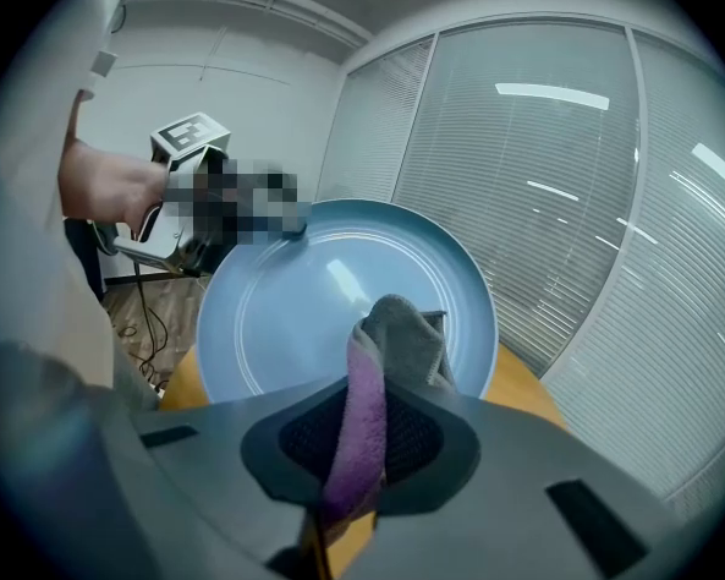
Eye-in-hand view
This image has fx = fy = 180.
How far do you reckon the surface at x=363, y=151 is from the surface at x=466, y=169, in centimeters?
79.1 cm
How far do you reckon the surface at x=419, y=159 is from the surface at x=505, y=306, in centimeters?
83.0 cm
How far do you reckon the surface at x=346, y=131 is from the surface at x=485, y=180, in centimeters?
125.4 cm
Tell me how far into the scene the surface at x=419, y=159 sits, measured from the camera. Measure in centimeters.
82.2 cm
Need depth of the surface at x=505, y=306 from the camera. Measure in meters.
0.611 m
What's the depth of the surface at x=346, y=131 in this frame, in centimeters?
123.8 cm
